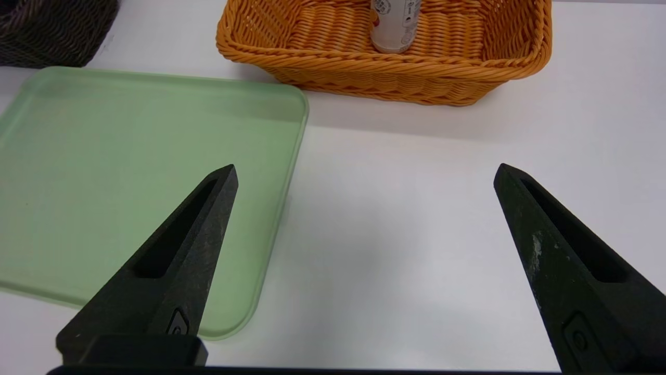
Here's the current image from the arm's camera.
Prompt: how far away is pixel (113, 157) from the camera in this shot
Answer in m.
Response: Approximately 0.379 meters.

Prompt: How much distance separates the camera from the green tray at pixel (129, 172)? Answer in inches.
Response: Approximately 14.5 inches.

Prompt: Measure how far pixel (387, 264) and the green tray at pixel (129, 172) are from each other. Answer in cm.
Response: Approximately 29.3 centimeters.

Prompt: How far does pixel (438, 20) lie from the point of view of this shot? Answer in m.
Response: Approximately 0.399 meters.

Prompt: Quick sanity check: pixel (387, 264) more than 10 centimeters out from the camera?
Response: Yes.

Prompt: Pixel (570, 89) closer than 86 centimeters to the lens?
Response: Yes.

